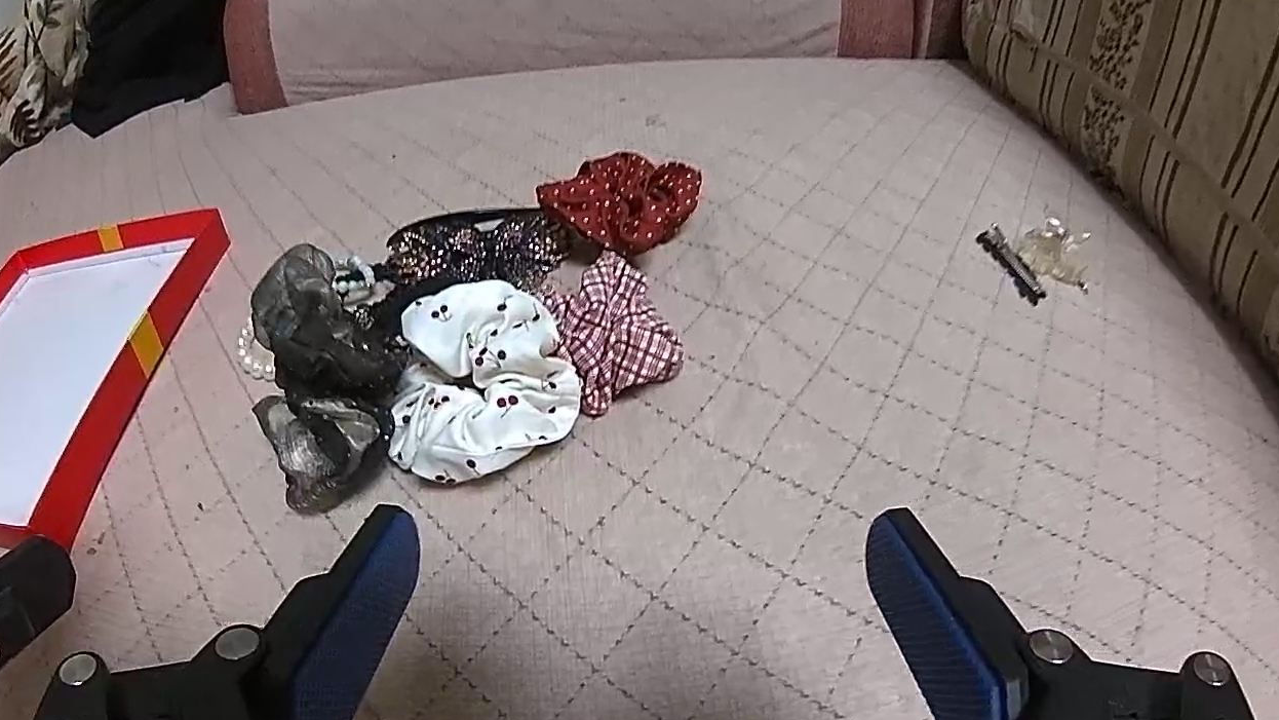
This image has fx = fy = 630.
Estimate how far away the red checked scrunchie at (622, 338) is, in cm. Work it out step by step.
Actual span ≈ 5.6 cm
Edges: (580, 279), (637, 388)
Span in pixels = √((637 − 580)² + (388 − 279)²) = 123 px
Depth = focal length × actual span / span in pixels = 630 × 5.6 / 123 = 28.7 cm
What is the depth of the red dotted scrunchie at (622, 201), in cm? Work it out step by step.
Actual span ≈ 8.3 cm
Edges: (540, 185), (689, 216)
Span in pixels = √((689 − 540)² + (216 − 185)²) = 152 px
Depth = focal length × actual span / span in pixels = 630 × 8.3 / 152 = 34.4 cm
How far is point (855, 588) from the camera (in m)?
0.203
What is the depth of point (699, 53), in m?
0.612
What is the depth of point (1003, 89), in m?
0.537
